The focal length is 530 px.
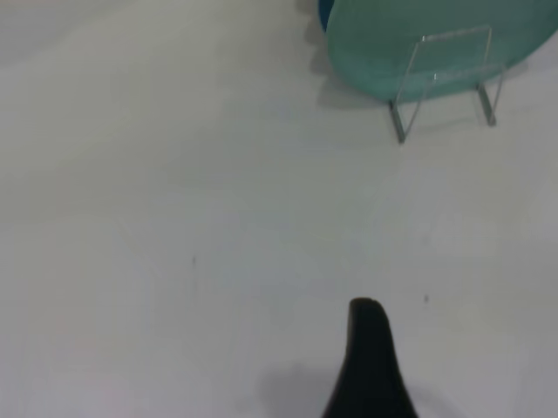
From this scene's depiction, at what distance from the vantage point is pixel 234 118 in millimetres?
535

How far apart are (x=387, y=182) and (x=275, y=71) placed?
0.534ft

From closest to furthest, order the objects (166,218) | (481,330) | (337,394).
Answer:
1. (337,394)
2. (481,330)
3. (166,218)

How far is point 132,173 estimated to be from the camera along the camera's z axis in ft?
1.751

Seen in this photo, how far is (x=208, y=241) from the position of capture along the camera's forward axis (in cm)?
50.5

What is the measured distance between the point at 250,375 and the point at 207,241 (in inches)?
5.08

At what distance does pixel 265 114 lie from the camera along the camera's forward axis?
0.532 meters

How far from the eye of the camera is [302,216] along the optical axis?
1.640 ft

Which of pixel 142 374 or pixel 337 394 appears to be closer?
pixel 337 394

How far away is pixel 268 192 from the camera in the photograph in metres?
0.510

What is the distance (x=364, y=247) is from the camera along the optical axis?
485mm

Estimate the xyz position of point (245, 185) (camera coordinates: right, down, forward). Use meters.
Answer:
(-0.038, -0.029, 0.515)

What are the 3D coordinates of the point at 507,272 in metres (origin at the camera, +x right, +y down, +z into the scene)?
(0.192, 0.049, 0.464)

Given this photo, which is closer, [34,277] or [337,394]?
[337,394]

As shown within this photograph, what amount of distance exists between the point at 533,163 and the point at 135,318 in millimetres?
388

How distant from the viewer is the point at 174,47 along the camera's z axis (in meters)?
0.566

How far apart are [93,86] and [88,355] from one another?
0.903 ft

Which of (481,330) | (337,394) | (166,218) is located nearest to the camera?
(337,394)

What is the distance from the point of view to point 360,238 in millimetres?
488

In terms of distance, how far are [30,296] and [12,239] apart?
6.2 cm

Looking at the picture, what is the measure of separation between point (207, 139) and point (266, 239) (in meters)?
0.120

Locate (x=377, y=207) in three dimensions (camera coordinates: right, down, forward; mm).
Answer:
(86, -7, 493)

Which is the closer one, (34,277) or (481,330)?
(481,330)
